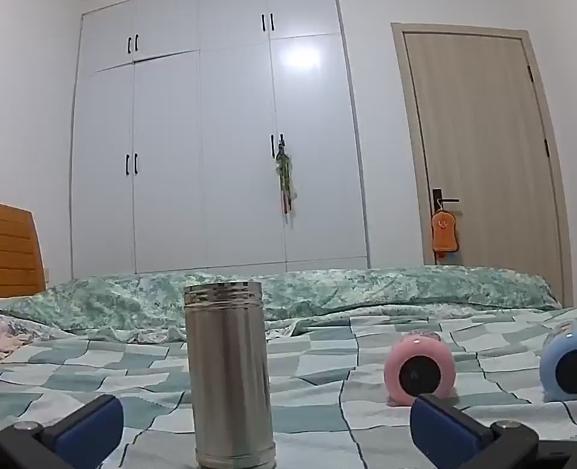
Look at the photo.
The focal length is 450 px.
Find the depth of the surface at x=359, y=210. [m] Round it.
Roughly 2.44 meters

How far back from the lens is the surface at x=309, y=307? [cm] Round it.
Roughly 119 centimeters

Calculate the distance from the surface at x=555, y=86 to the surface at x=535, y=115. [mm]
Roughly 250 millimeters

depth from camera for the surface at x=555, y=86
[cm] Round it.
Roughly 235 centimeters

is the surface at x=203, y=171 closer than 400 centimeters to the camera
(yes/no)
Yes

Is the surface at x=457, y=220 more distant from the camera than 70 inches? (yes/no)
Yes

